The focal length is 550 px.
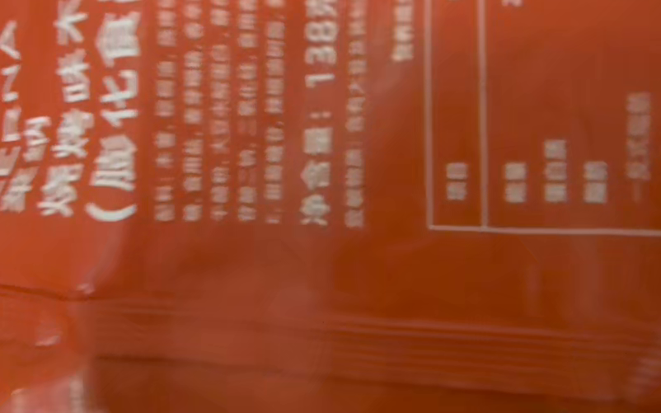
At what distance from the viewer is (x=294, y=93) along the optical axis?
11.7cm

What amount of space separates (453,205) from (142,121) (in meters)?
0.070

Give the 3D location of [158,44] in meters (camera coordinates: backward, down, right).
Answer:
(-0.121, -0.035, -0.040)

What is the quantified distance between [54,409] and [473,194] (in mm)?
102

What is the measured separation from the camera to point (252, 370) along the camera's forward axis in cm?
11.8

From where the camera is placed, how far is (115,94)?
0.123 meters

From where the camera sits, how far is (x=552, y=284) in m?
0.109

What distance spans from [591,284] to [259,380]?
0.066m

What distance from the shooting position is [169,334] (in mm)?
121

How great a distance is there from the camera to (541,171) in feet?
0.361

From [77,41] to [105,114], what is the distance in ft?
0.062

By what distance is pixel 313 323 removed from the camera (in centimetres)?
11.6

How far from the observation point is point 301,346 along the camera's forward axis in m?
0.117

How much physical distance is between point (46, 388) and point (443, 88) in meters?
0.108

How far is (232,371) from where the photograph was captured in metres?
0.119

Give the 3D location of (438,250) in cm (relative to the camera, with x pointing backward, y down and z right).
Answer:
(-11.3, 0.7, 2.0)

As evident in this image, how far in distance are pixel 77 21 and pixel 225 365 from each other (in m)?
0.082

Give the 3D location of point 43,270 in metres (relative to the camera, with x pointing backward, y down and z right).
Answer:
(-0.126, 0.014, -0.068)
